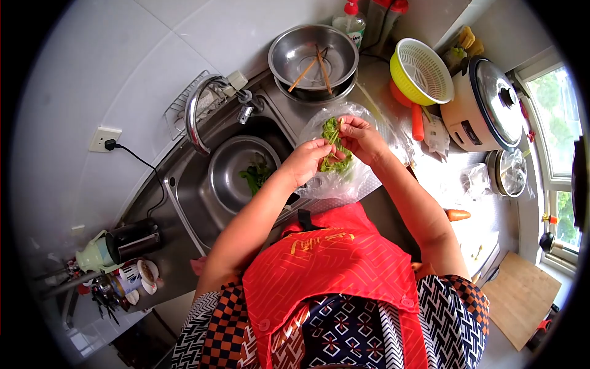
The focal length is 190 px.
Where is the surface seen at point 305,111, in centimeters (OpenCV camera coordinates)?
(1.9, -25.4, 63.0)

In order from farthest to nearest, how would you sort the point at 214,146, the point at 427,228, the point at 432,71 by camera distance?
the point at 214,146, the point at 432,71, the point at 427,228

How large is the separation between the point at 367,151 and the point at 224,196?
23.74 inches

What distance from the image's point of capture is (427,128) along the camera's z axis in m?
0.501

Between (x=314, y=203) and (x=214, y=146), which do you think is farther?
(x=214, y=146)

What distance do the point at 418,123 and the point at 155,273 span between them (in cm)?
120.1

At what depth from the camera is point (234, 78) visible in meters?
0.367

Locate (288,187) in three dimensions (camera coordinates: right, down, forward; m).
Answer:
(-0.023, 0.007, 0.370)

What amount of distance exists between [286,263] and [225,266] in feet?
0.378

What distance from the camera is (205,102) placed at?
0.372 metres

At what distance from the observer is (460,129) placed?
411 millimetres

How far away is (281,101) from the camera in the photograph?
0.597m

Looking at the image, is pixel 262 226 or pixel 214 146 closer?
pixel 262 226

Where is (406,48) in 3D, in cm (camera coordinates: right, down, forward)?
(32.2, -40.7, 39.1)

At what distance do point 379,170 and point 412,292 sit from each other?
0.843ft

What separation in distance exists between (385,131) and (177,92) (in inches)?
24.07

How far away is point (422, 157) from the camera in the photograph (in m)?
0.528

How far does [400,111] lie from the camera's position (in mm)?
534

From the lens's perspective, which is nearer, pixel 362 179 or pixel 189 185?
pixel 362 179

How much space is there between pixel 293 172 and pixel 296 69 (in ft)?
1.079

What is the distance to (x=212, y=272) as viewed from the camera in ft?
0.871

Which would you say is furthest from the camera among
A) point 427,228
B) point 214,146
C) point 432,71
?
point 214,146

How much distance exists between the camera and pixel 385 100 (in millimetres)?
538
